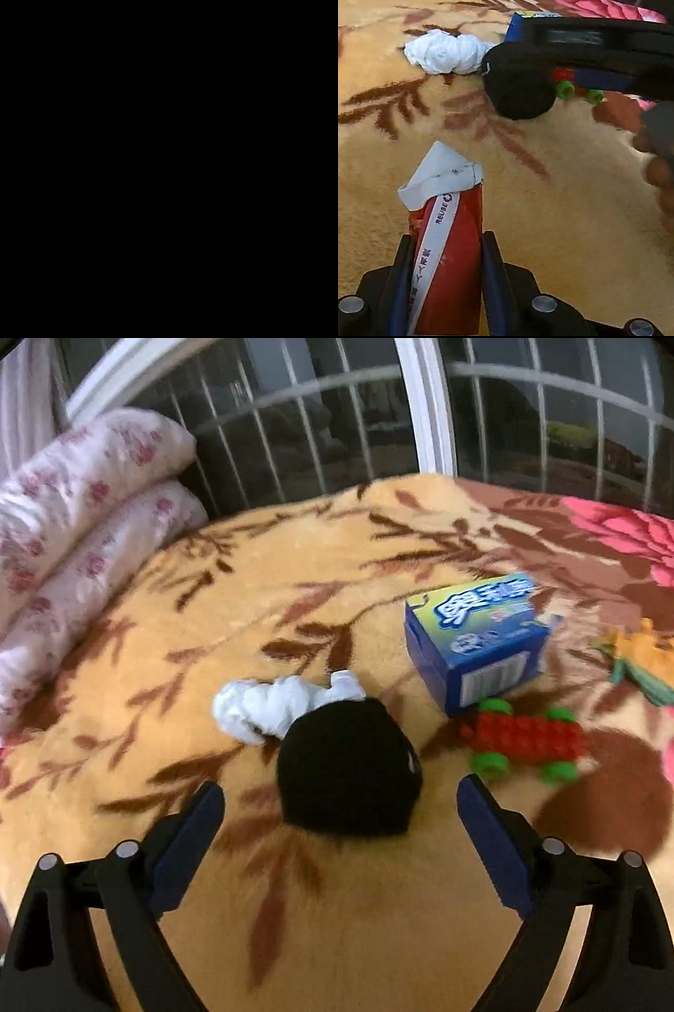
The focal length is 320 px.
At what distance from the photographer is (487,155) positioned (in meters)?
0.21

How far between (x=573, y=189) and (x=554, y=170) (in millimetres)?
19

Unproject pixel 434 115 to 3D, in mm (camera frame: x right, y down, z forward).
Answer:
(-53, -40, 236)

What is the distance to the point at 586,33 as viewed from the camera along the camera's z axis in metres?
0.14

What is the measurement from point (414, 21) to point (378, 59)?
102mm

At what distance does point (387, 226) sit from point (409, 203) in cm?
3.1

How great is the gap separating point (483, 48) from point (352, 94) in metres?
0.12

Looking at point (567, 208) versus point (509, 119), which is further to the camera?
point (509, 119)

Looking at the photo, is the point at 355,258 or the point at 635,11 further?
the point at 635,11

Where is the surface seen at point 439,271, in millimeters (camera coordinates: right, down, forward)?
(-20, 33, 98)

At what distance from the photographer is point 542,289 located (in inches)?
5.52

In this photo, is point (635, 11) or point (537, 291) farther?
point (635, 11)

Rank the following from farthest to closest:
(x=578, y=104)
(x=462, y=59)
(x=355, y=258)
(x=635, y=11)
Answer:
(x=635, y=11) → (x=578, y=104) → (x=462, y=59) → (x=355, y=258)

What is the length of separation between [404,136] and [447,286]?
12.6 centimetres

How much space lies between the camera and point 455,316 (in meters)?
0.09

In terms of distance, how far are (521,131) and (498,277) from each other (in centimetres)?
17.5

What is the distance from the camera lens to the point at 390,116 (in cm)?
21.4

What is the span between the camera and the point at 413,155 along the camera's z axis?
0.18 metres

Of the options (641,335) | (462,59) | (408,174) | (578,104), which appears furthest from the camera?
(578,104)

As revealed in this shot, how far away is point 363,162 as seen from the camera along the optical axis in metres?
0.16

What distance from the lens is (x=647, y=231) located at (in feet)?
0.63

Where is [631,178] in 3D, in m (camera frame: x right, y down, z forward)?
(0.101, 0.008, 0.245)

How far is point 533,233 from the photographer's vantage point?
0.17 meters
